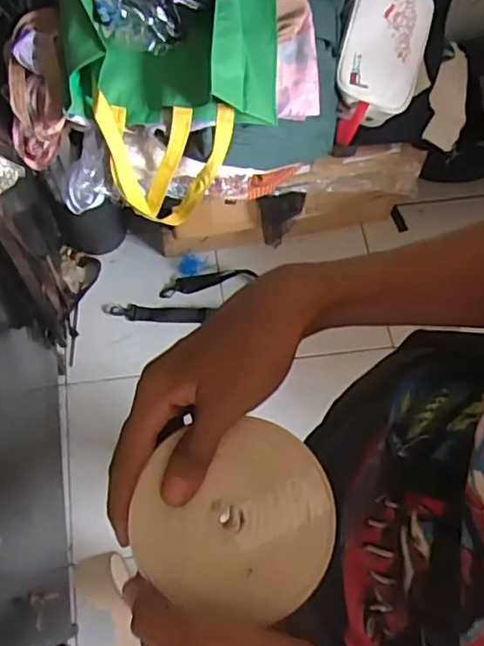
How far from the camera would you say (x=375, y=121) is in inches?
45.54

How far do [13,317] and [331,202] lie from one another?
766 mm

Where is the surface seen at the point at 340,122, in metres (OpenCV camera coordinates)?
(0.190, -0.391, 1.160)

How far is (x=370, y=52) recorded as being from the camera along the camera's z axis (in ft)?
3.575

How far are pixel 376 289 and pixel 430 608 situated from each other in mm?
179

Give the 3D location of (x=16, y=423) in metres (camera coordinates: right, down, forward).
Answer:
(-0.465, 0.208, 1.181)

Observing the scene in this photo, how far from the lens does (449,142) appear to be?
49.72 inches

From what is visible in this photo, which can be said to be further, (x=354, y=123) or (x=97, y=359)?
(x=97, y=359)

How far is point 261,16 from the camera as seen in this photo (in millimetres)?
962

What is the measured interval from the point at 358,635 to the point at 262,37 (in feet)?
2.895

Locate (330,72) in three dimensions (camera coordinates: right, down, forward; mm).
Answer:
(155, -442, 1051)

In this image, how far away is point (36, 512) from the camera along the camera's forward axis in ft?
3.760

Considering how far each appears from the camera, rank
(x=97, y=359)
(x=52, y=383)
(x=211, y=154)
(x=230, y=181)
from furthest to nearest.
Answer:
(x=97, y=359) → (x=52, y=383) → (x=230, y=181) → (x=211, y=154)

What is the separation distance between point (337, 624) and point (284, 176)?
0.957 m

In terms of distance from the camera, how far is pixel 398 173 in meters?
1.293

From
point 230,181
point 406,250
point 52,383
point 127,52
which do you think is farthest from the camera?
point 52,383

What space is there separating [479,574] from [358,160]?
1066mm

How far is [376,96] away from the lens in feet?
3.643

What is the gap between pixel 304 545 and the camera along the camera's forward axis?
0.304 metres

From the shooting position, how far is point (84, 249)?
4.576 feet

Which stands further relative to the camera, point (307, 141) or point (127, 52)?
point (307, 141)

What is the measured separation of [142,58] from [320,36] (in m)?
0.321

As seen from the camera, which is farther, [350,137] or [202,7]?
[350,137]
